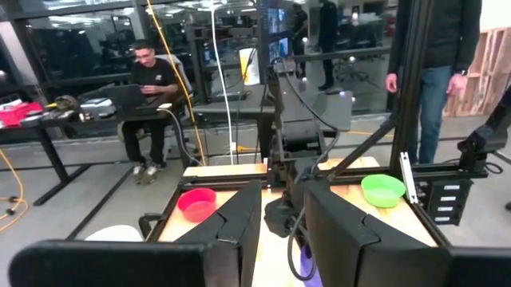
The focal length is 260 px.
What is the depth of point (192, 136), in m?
3.032
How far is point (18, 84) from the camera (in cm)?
341.0
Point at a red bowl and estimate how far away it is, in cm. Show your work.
Position in the image: (197, 200)
Edge pixels: (177, 205), (215, 205)
Size in pixels = 215 - 177 = 38 px
Physical size ≈ 11.8 cm
Depth = focal length · physical size / size in pixels = 260 · 11.8 / 38 = 80.7 cm
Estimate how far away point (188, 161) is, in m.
2.509
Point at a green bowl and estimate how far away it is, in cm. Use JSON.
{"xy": [384, 188], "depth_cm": 82.6}
